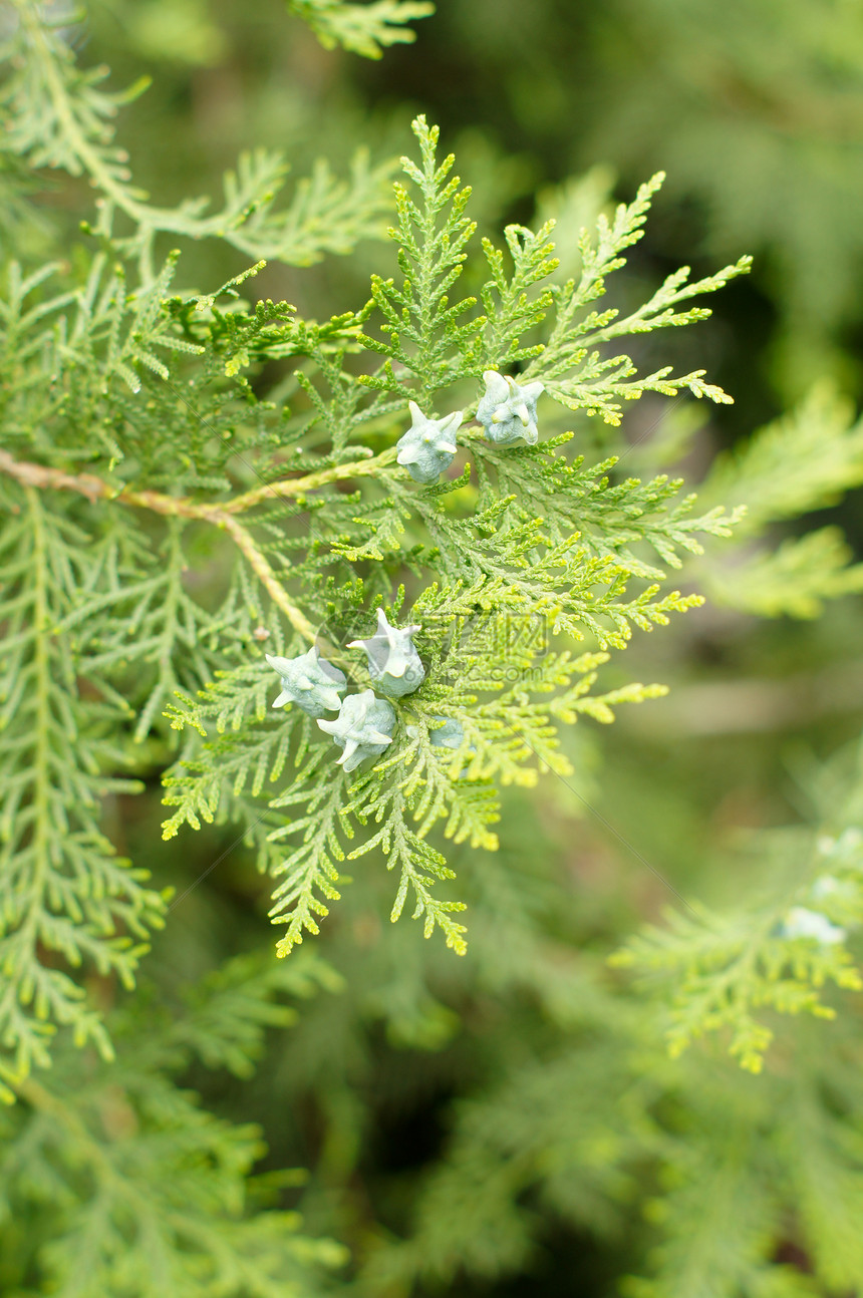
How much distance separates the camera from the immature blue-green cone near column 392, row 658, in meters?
The depth is 0.197 meters.
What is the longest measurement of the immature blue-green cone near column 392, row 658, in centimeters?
1.7 centimeters or so.
